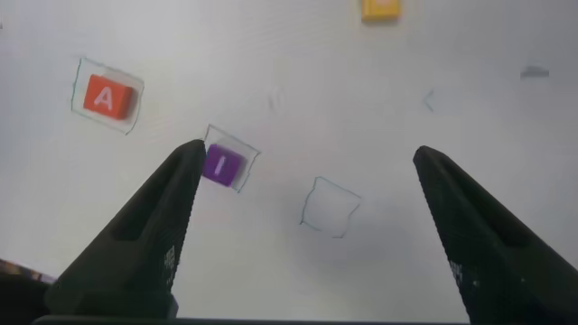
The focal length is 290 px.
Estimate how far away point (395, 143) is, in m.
0.281
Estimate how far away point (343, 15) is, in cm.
25.9
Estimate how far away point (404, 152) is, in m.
0.283
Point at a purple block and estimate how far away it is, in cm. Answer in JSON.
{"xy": [223, 162], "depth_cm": 25.4}
